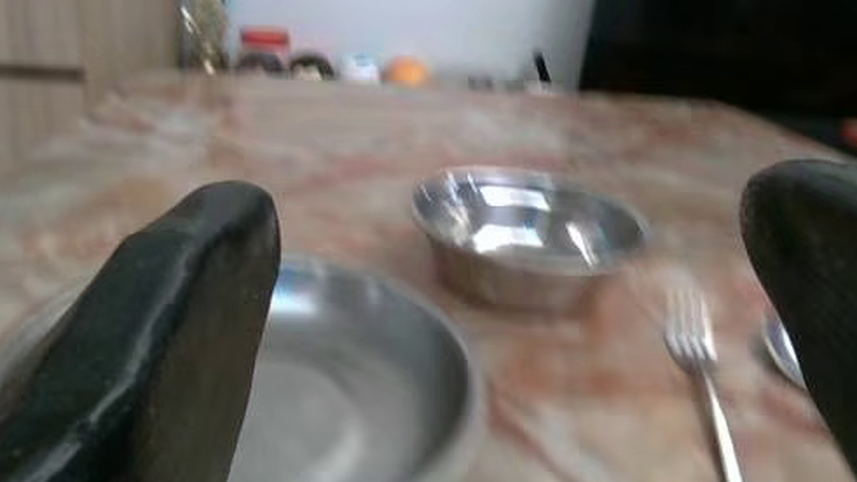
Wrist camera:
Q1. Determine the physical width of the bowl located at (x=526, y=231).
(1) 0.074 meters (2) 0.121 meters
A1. 2

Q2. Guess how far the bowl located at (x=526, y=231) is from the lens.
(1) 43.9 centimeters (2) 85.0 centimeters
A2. 1

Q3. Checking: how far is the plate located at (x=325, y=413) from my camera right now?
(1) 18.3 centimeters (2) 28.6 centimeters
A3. 2

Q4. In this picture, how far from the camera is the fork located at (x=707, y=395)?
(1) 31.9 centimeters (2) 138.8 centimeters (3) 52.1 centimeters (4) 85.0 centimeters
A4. 1

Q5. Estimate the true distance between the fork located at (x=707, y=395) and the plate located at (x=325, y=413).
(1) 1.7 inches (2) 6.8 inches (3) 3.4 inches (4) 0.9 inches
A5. 2

